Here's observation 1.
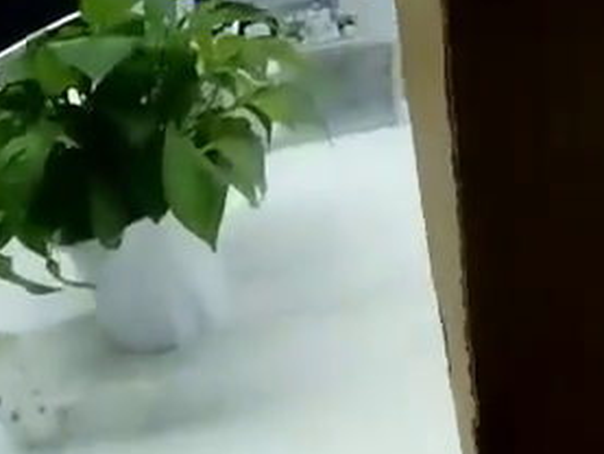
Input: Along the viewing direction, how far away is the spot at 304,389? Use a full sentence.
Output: The spot at 304,389 appears at a camera distance of 31.9 cm.
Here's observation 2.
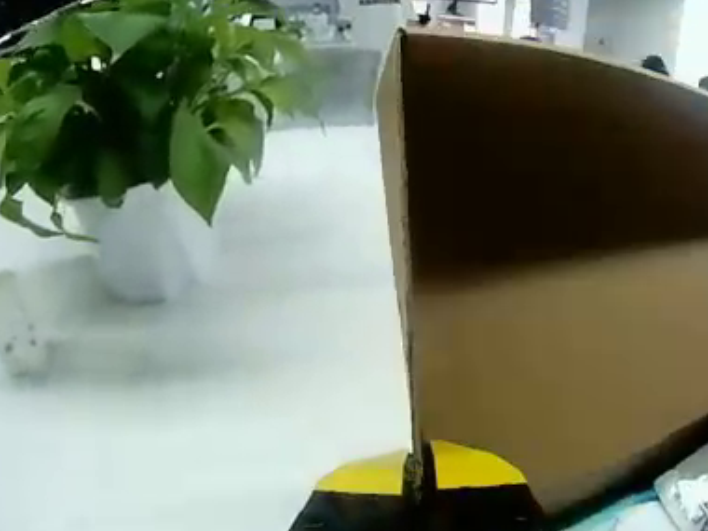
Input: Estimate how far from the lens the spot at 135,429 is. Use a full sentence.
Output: Seen from the camera, the spot at 135,429 lies at a depth of 24.3 cm.
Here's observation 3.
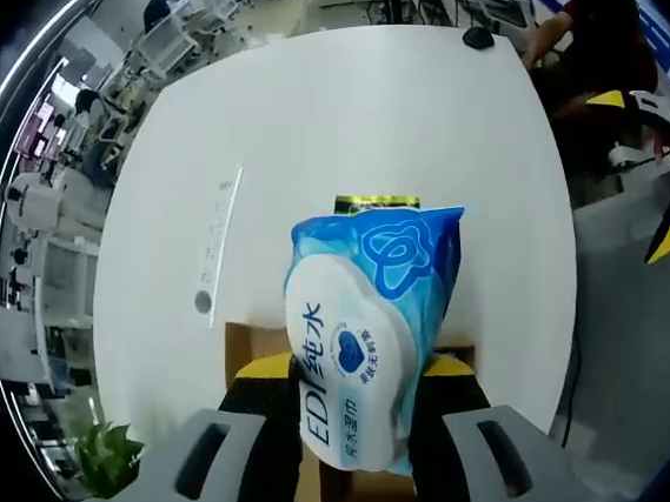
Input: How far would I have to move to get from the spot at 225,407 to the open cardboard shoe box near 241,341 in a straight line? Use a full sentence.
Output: Between the spot at 225,407 and the open cardboard shoe box near 241,341, the distance is 28.4 cm.
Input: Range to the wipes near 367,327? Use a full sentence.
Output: The distance between the lens and the wipes near 367,327 is 8.1 cm.
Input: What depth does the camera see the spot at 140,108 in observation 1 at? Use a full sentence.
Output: In camera coordinates, the spot at 140,108 in observation 1 has a depth of 29.9 cm.
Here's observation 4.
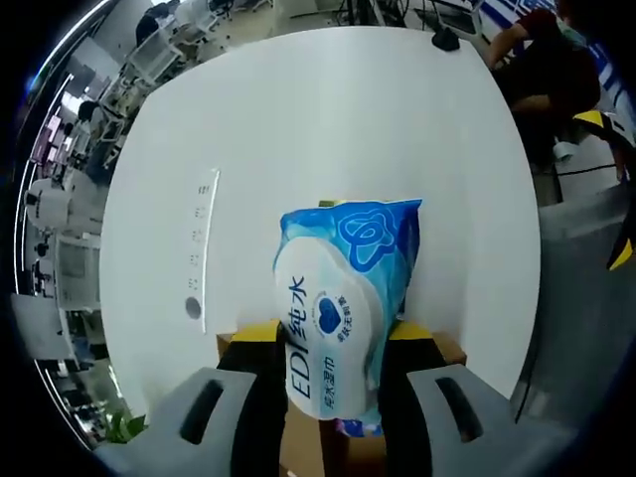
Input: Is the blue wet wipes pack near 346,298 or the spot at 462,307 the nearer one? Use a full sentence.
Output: The nearer to the camera, of the blue wet wipes pack near 346,298 and the spot at 462,307, is the blue wet wipes pack near 346,298.
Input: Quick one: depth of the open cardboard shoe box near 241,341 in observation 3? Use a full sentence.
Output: The open cardboard shoe box near 241,341 in observation 3 is at a depth of 32.1 cm.
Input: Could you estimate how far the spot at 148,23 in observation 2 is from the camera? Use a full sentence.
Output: From where the picture was taken, the spot at 148,23 in observation 2 is about 17.1 cm away.
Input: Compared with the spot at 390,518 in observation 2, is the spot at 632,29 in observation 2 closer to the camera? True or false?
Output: false
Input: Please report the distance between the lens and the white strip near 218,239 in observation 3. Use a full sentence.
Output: Seen from the camera, the white strip near 218,239 in observation 3 lies at a depth of 39.6 cm.
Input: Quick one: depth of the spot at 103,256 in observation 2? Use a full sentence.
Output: The depth at the spot at 103,256 in observation 2 is 32.2 cm.
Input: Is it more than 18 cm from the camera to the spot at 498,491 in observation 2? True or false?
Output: false
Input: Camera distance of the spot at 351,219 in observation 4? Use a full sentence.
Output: The z-distance from the camera to the spot at 351,219 in observation 4 is 10.4 cm.
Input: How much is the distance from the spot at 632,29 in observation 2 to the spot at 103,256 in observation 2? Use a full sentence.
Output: The segment joining the spot at 632,29 in observation 2 and the spot at 103,256 in observation 2 has a length of 698.6 cm.
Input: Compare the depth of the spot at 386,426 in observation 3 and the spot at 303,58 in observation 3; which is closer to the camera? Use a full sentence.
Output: Comparing how far the spot at 386,426 in observation 3 and the spot at 303,58 in observation 3 are from the camera, the nearer is the spot at 386,426 in observation 3.
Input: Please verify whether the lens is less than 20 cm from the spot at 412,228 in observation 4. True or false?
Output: true
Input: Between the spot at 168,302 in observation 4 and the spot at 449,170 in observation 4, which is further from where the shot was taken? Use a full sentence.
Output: Checking the spot at 449,170 in observation 4 against the spot at 168,302 in observation 4, the farther from the camera turns out to be the spot at 168,302 in observation 4.
